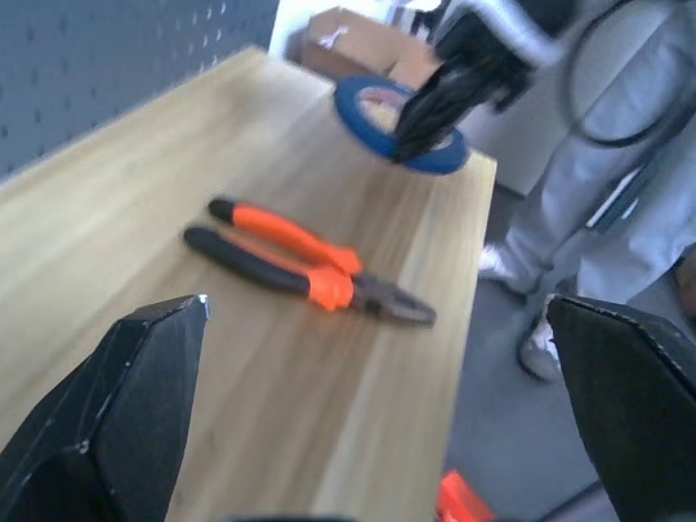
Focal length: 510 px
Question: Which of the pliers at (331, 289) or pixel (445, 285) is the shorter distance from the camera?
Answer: the pliers at (331, 289)

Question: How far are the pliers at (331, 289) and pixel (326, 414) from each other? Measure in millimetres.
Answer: about 74 millimetres

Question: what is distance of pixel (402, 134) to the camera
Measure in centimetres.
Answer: about 34.0 centimetres

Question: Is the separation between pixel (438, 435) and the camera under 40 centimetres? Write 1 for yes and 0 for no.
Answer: 1

